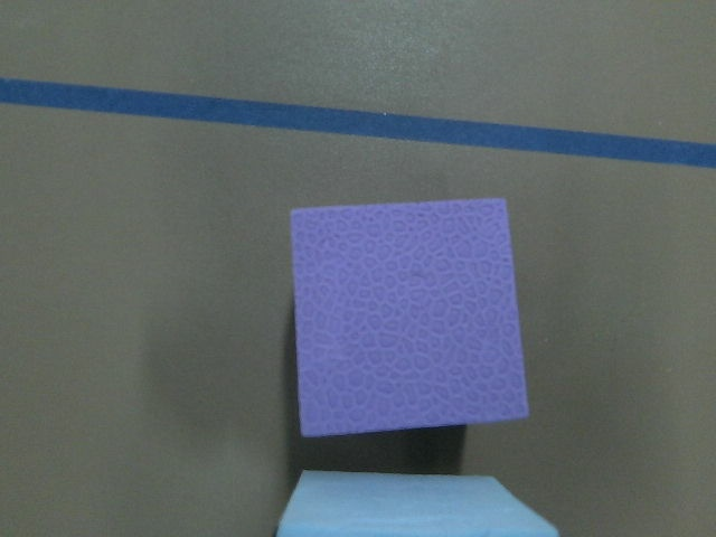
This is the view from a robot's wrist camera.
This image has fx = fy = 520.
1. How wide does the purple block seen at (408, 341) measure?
6.0 cm.
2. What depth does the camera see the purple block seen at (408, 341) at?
13.8 cm.
